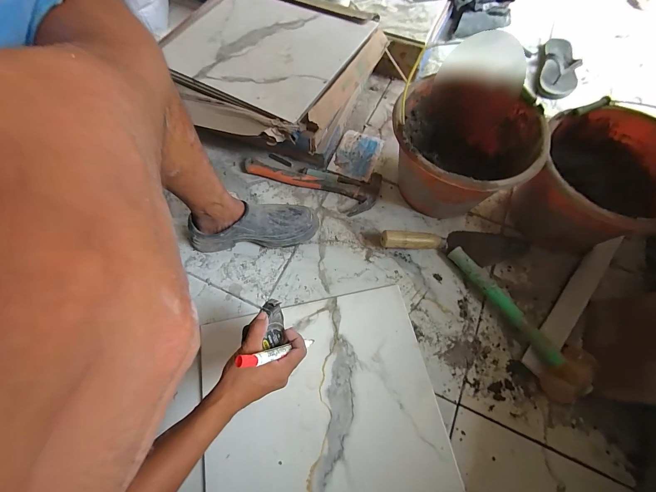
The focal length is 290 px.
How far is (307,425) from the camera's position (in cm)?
49.9

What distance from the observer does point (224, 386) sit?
367mm

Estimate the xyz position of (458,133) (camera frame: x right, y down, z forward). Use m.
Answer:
(0.313, -0.271, 0.704)

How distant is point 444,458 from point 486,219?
0.497 meters

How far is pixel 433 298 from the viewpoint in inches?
23.83

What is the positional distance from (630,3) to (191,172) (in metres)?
1.719

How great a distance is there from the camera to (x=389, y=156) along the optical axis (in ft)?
2.506

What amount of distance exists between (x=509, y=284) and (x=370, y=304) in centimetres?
30.6

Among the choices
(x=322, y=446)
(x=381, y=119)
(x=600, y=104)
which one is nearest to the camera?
(x=322, y=446)

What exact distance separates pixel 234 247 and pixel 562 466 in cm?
71.7

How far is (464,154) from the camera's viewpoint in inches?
27.72

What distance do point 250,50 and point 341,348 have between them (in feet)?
2.325

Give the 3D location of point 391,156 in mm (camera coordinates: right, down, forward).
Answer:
(166, -235, 765)

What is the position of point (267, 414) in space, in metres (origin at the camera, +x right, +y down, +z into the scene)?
(-0.105, 0.292, 0.508)

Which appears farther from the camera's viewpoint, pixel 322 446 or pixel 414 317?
pixel 414 317

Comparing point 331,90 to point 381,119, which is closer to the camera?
point 331,90

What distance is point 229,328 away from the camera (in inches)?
22.55

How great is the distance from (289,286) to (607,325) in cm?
59.8

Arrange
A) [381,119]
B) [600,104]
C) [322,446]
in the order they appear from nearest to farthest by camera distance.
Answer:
[322,446]
[600,104]
[381,119]

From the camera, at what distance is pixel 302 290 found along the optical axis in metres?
0.609

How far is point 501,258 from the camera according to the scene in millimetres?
608

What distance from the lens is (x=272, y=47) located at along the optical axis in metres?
0.705

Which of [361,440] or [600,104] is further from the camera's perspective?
[600,104]
